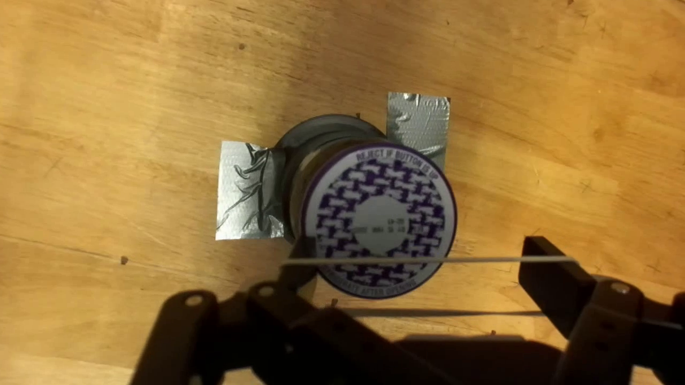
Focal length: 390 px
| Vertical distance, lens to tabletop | 11.3 inches. |
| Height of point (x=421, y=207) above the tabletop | 5.3 inches. |
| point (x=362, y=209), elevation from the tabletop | 5.3 inches. |
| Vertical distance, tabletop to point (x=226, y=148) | 0.0 inches. |
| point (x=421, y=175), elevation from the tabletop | 5.3 inches. |
